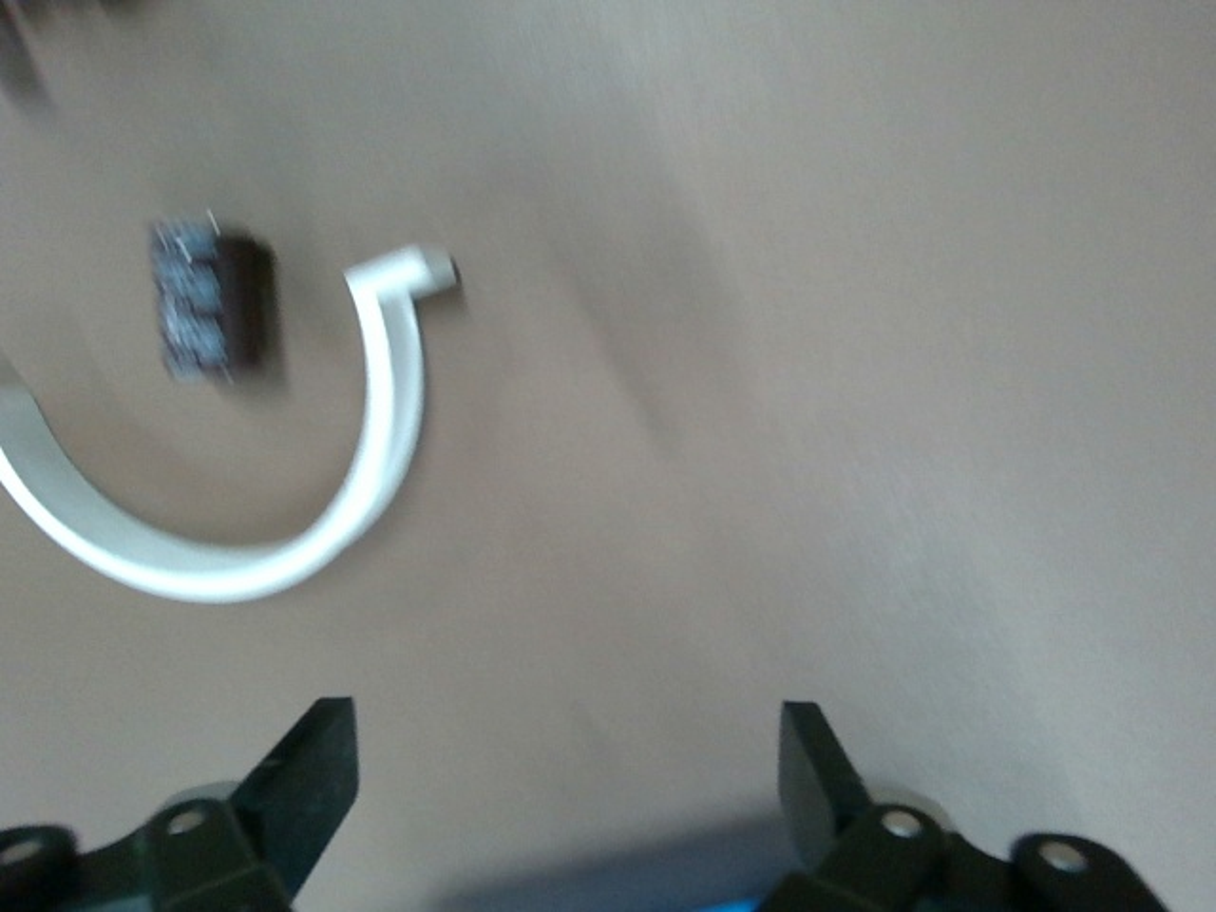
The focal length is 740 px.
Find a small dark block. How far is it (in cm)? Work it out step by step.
Pixel: (208, 301)
Edges: (211, 221), (217, 378)
Size in the image = √((217 - 211)² + (378 - 221)²) = 157 px
Real size ≈ 4.9 cm
Distance from the camera = focal length × real size / size in the image = 740 × 4.9 / 157 = 23.1 cm
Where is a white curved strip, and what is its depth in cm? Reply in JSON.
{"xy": [304, 553], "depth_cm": 25.2}
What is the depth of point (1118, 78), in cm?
20.5
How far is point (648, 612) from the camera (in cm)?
26.6
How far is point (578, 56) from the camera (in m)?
0.22
